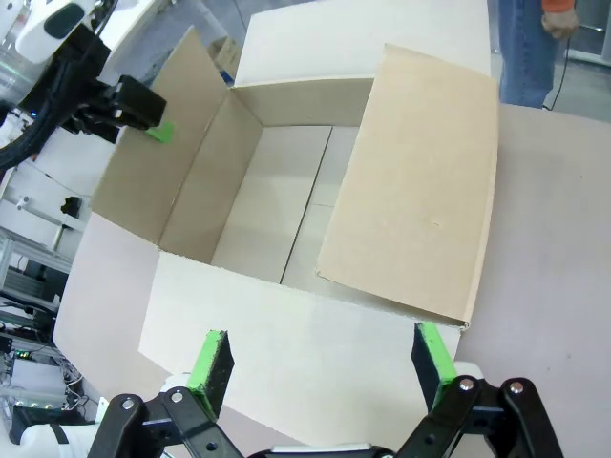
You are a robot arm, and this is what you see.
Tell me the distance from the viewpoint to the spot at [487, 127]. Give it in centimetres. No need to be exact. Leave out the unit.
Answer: 27
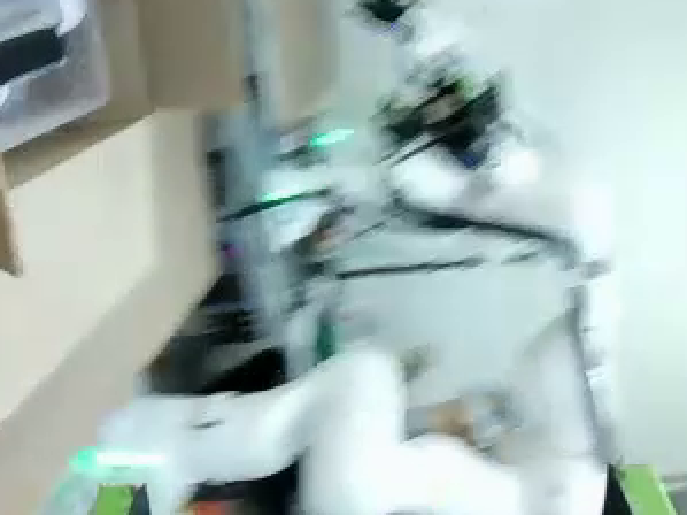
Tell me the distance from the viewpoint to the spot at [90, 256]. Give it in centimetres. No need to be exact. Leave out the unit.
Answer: 58
